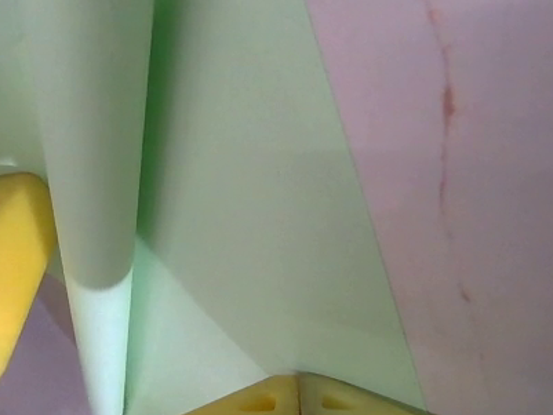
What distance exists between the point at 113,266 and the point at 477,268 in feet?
0.20

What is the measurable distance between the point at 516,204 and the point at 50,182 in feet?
0.23

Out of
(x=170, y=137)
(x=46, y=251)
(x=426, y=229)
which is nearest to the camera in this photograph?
(x=426, y=229)

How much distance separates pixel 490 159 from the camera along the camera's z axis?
0.178 feet

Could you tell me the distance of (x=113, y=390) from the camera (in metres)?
0.13

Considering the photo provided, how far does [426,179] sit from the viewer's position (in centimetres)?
6.0

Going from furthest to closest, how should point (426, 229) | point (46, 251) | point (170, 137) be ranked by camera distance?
point (46, 251)
point (170, 137)
point (426, 229)

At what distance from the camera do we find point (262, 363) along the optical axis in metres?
0.10

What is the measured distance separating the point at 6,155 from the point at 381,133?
3.16 inches

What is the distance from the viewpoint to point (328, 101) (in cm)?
6.4

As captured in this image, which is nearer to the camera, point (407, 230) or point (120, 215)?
point (407, 230)

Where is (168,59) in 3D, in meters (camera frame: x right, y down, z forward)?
(-0.015, -0.021, 0.078)

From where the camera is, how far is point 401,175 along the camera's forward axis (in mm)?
62

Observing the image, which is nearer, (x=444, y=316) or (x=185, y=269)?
(x=444, y=316)

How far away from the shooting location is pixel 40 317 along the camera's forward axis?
0.562ft

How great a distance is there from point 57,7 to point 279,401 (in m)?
0.06

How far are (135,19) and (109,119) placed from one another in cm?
1.4

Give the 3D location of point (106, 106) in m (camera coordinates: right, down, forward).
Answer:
(-0.022, -0.013, 0.072)

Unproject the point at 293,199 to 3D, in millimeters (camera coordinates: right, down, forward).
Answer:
(2, -1, 75)

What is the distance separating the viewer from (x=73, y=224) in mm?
89

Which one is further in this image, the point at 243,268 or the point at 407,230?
the point at 243,268

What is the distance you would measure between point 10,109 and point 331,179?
0.07 meters

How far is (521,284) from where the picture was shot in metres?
0.06
